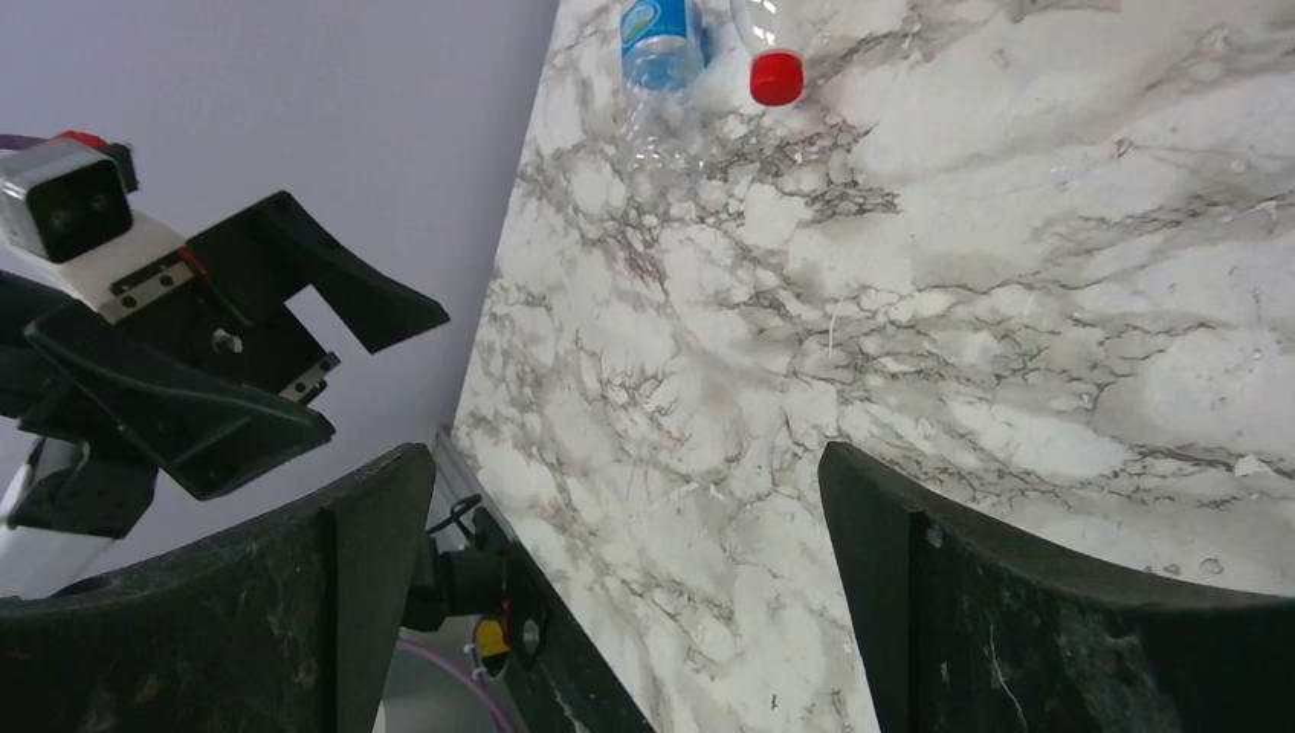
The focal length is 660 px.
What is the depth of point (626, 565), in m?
0.513
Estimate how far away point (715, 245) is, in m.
0.477
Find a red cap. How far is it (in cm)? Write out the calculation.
Location: (775, 67)
Endpoints: (750, 78), (804, 78)
Size in the image = 804 - 750 = 54 px
Actual size ~ 3.1 cm
Distance from the camera = focal length * actual size / size in the image = 660 * 3.1 / 54 = 37.9 cm
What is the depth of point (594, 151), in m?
0.641
